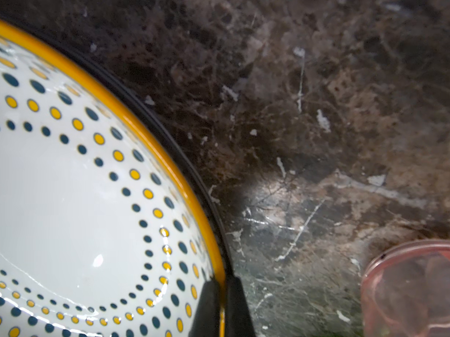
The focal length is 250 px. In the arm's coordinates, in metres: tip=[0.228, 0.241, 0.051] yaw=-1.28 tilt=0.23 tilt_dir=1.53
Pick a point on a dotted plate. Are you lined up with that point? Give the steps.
Dotted plate: at (41, 258)
Spot straight below the gripper: (238, 219)
Offset right in the picture ≈ -0.116 m
Offset up in the picture ≈ -0.030 m
Picture right, in the arm's axes = (cos(yaw), sin(yaw)) = (cos(-1.28), sin(-1.28)) = (0.287, -0.958)
Picture up, in the arm's axes = (-sin(yaw), cos(yaw)) = (0.958, 0.287)
Move = offset right × picture right + offset up × picture up = -0.116 × (0.287, -0.958) + (-0.030) × (0.958, 0.287) = (-0.062, 0.103) m
Goal = tip + move = (0.228, 0.241) + (-0.062, 0.103) = (0.166, 0.344) m
Length of the move = √((-0.062)² + 0.103²) = 0.120 m
Lined up (within 0.02 m)? 0.120 ≥ 0.02, so no
